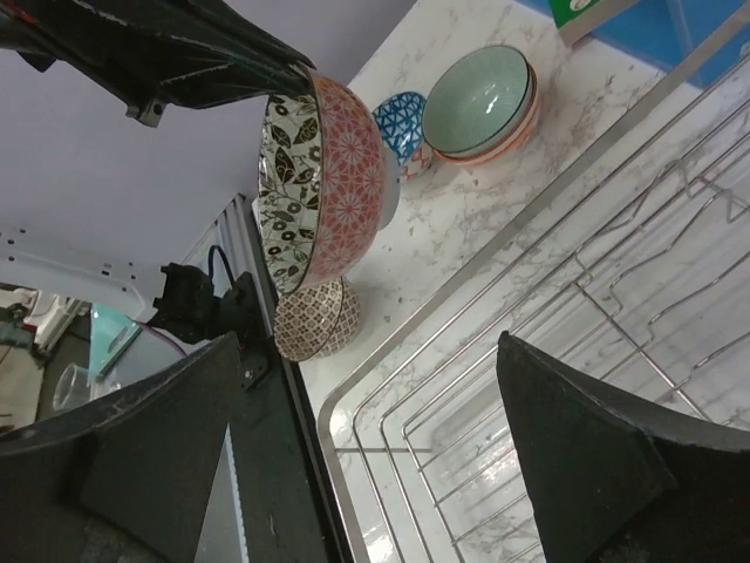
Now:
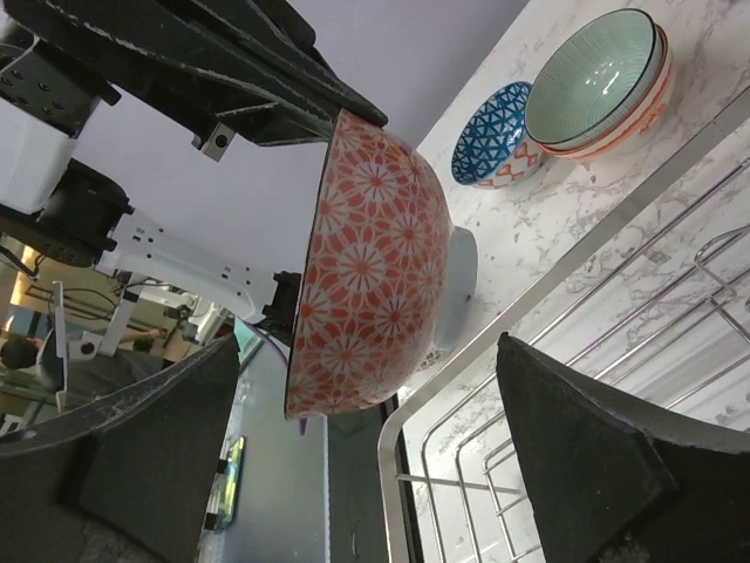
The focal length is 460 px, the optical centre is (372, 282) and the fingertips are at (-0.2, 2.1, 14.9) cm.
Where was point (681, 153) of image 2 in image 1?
[563, 175]
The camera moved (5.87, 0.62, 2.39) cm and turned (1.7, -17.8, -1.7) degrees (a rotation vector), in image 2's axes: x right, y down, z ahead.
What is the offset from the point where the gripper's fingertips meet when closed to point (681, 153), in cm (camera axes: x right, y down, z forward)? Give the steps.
In image 1: (563, 175)
Lens distortion: small
Corrected for the turn = (563, 175) rotated by (-1.7, 17.8, 1.7) degrees = (764, 178)
Shift in x = 764 - 681 = 83 px
Pixels from centre = 764 - 372 = 392 px
Depth = (focal length · move right - pixels from centre · move ahead) / shift = (460 · 5.87 - 392 · 2.39) / 83 = (2700.2 - 936.88) / 83 = 1763.32 / 83 = 21.2 cm
Right of the camera ≈ 14.4 cm
Down from the camera ≈ -6.0 cm
From the fingertips = (right, down, depth) - fingertips = (14.4, -6.0, 21.2) - (-0.2, 2.1, 14.9) = (14.6, -8.1, 6.3) cm
Would the fingertips close on that exact spot? no
